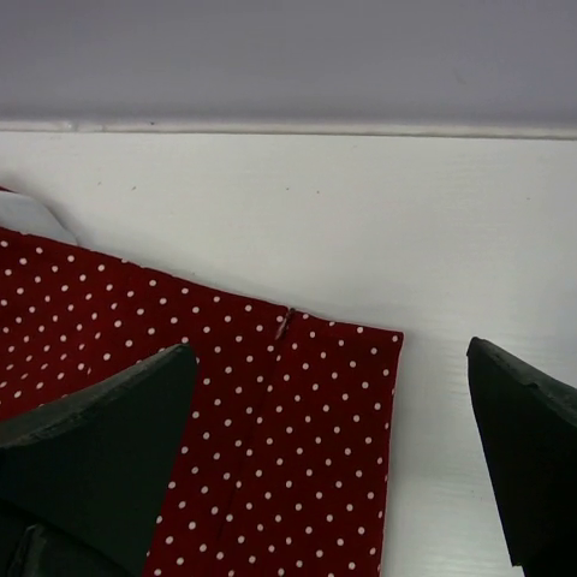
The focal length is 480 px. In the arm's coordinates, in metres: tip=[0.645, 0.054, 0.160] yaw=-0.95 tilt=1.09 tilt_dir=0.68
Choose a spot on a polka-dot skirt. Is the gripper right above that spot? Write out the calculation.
Polka-dot skirt: pixel (278, 483)
Going straight down, the gripper lands at: (358, 371)
Gap right in the image ≈ -0.040 m
Gap up in the image ≈ -0.056 m
Image right, in the arm's axes = (cos(yaw), sin(yaw)) = (cos(-0.95), sin(-0.95)) = (0.582, -0.813)
Image up, in the arm's axes = (-sin(yaw), cos(yaw)) = (0.813, 0.582)
Move = gap right × image right + gap up × image up = -0.040 × (0.582, -0.813) + (-0.056) × (0.813, 0.582) = (-0.069, 0.000) m
New position = tip + move = (0.645, 0.054) + (-0.069, 0.000) = (0.576, 0.054) m
Length of the move = √((-0.069)² + 0.000²) = 0.069 m
Lined up (within 0.02 m)? 0.069 ≥ 0.02, so no
